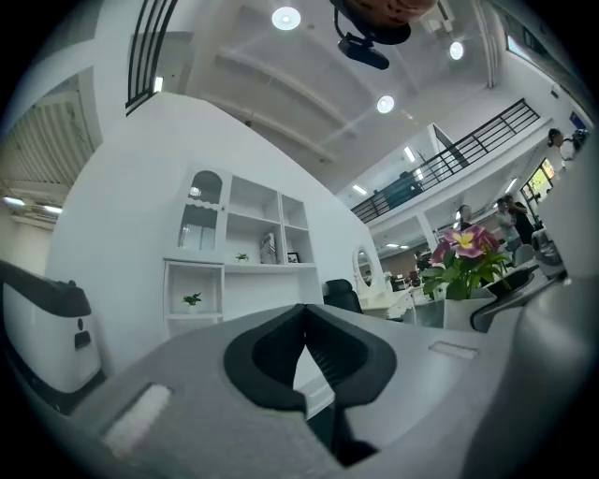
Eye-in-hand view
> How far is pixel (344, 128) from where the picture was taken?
3.43 metres
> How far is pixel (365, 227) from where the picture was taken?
2.45 metres
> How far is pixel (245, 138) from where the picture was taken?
1.40 metres
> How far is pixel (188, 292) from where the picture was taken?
0.60 metres
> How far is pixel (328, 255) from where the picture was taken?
1.51 metres
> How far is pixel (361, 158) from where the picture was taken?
4.09 metres
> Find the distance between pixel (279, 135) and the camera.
3.50 metres
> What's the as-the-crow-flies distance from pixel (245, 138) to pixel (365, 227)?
2.33 metres
